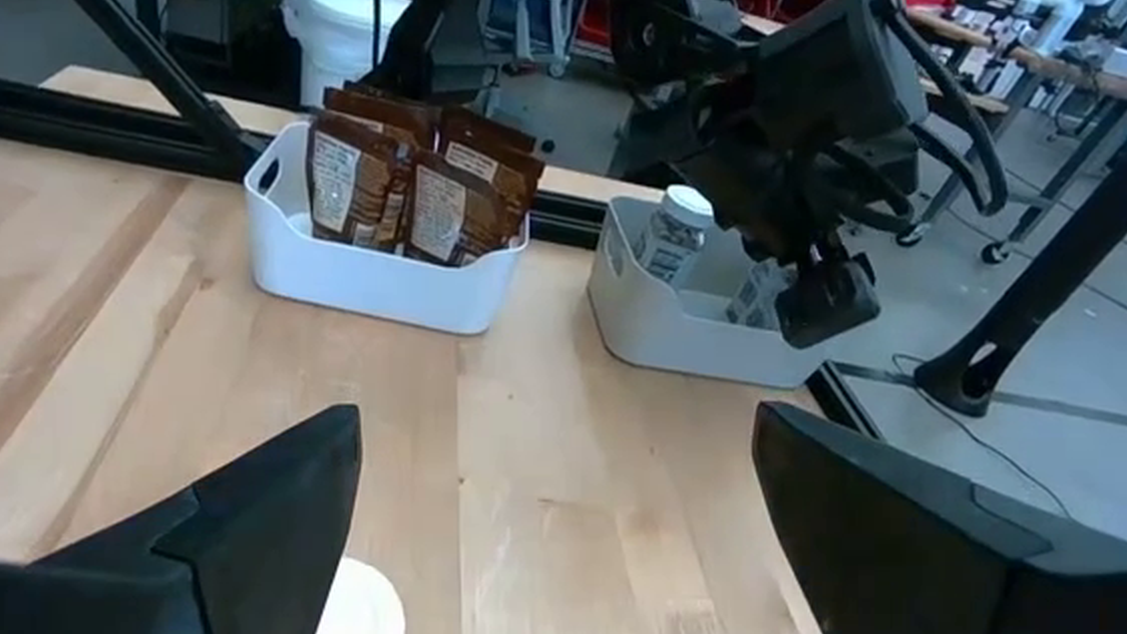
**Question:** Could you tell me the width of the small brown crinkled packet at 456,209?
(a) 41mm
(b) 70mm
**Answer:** (b)

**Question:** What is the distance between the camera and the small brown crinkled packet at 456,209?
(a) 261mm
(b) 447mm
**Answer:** (b)

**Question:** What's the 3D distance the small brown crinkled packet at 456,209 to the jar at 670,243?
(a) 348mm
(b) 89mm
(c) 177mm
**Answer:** (c)

